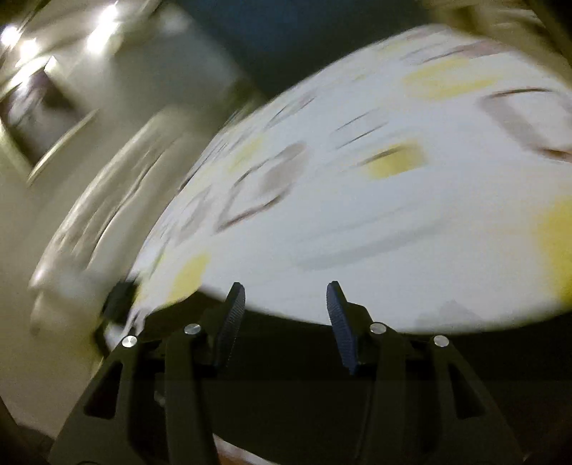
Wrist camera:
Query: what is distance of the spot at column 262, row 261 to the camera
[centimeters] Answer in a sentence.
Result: From the lens, the spot at column 262, row 261 is about 35 cm away.
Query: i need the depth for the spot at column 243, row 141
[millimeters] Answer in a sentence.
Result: From the lens, the spot at column 243, row 141 is about 952 mm away.
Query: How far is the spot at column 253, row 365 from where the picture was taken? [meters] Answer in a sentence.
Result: Relative to the camera, the spot at column 253, row 365 sits at a depth of 0.21 m.
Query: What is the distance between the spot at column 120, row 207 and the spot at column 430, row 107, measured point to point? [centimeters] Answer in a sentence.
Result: The actual distance between the spot at column 120, row 207 and the spot at column 430, row 107 is close to 151 cm.
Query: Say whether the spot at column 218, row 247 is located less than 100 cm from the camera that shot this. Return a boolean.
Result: true
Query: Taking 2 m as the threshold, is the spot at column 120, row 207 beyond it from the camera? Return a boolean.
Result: false
